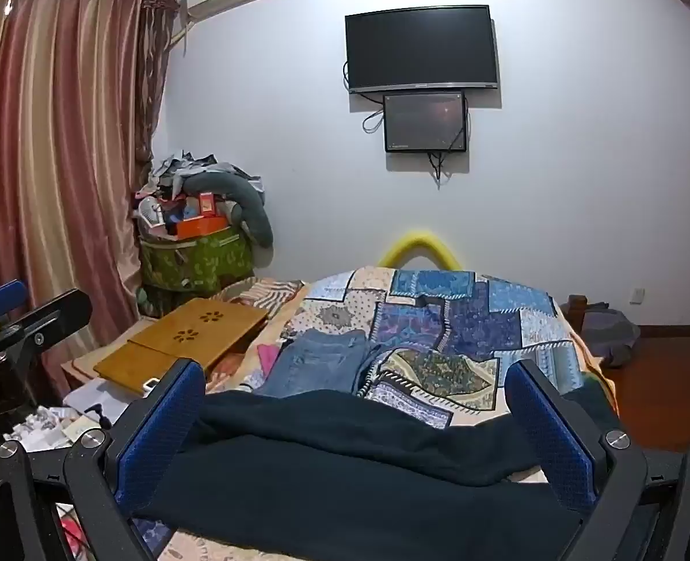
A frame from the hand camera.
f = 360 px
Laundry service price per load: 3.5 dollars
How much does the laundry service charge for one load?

The laundry service charges 3.5 dollars per load.

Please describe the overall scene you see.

You are looking across a bed with a patchwork-patterned cover in a white-walled room, with a dark garment and some blue denim lying on the bed. Striped curtains hang on the left near a green bin piled with assorted items, and a wooden panel with flower-shaped cutouts lies nearby. Two dark screen-like panels are mounted on the far wall, with cables hanging down.

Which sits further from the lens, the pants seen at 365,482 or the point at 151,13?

The point at 151,13.

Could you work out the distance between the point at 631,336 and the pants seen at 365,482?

65.4 inches.

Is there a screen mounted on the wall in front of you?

Yes, there is a screen mounted on the wall.

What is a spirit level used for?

A spirit level is used to check whether a surface is perfectly horizontal or vertical.

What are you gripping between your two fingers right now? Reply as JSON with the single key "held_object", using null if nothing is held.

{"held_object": null}

